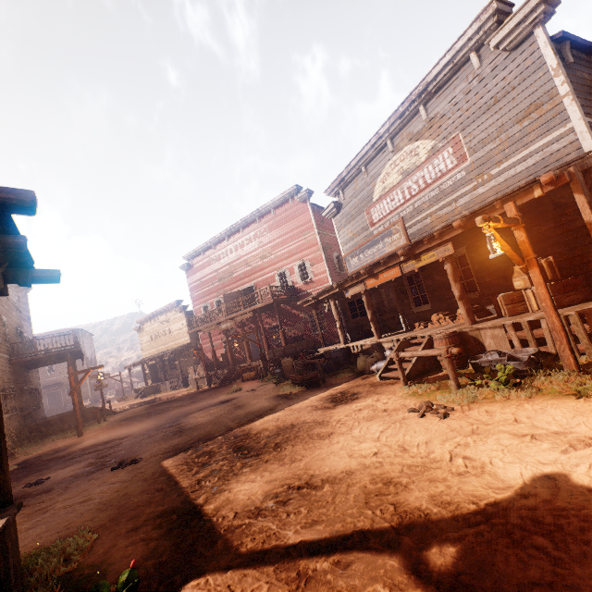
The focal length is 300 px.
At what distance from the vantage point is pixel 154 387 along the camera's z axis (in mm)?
31516

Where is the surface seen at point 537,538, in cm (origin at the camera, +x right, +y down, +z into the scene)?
(182, 183, 223)

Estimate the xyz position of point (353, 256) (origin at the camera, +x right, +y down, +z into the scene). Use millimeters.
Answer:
(2303, -1566, 11789)

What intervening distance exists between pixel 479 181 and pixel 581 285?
3.95 metres

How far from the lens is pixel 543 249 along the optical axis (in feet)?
25.7

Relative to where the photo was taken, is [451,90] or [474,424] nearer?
[474,424]

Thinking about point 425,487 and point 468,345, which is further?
point 468,345

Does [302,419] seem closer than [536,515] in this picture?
No

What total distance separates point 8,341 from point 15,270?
1922 centimetres

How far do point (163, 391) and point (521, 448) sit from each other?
31617mm

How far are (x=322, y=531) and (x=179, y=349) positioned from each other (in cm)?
2905

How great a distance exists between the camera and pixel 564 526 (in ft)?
7.55

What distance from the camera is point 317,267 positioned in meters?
21.8

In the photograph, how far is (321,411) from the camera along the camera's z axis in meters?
7.50

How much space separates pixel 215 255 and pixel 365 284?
65.3ft

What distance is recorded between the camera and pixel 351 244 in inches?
591

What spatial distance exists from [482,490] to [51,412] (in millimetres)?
50919

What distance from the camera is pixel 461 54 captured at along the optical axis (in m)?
8.59

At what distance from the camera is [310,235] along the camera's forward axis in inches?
866

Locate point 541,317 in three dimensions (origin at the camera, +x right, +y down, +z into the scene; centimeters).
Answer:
(532, 47, 641)

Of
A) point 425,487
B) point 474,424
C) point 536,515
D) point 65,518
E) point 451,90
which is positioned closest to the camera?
point 536,515

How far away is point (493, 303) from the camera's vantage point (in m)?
8.35

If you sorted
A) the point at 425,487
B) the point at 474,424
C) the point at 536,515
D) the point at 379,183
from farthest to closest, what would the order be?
the point at 379,183, the point at 474,424, the point at 425,487, the point at 536,515
